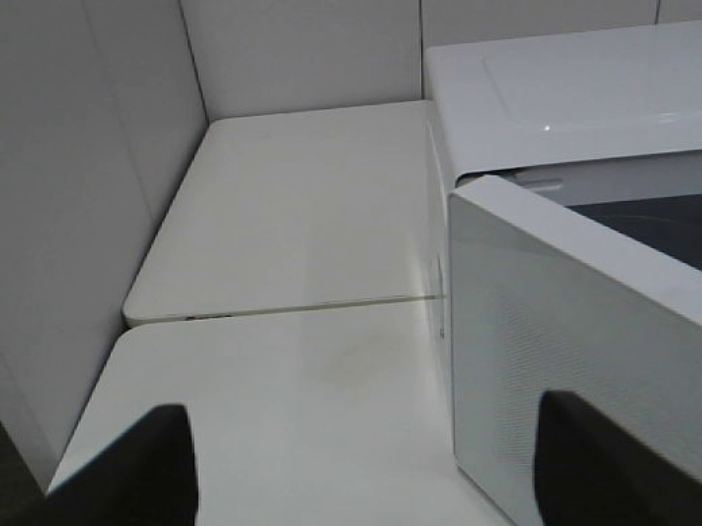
How long is a straight line from the fingertips to the white microwave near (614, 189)? Report lengths in millimetres. No need to be exact. Digits only. Answer: 326
